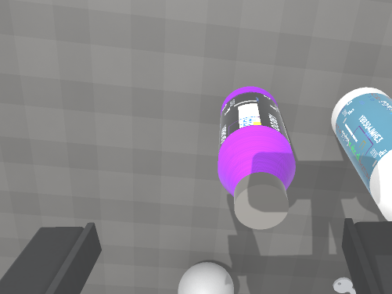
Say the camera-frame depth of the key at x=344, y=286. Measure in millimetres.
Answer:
It's roughly 406 millimetres from the lens.
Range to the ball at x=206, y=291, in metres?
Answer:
Close to 0.359 metres.
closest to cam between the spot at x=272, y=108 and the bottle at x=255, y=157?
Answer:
It's the bottle at x=255, y=157.
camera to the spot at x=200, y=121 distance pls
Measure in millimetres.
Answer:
About 334 millimetres.
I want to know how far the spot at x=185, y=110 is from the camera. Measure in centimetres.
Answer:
Roughly 33.0 centimetres from the viewpoint.
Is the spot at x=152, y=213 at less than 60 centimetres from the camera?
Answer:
yes
